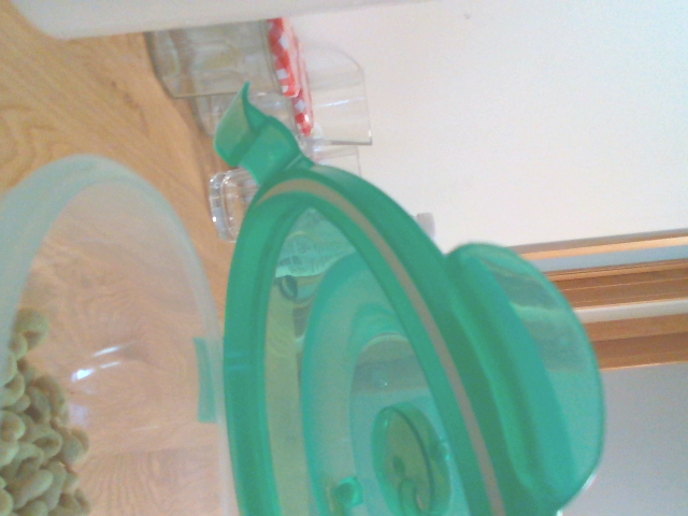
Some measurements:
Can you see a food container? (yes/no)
Yes
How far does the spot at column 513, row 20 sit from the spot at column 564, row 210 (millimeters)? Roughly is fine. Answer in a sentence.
The segment joining the spot at column 564, row 210 and the spot at column 513, row 20 has a length of 380 millimeters.
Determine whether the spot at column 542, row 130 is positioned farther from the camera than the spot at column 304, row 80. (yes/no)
Yes
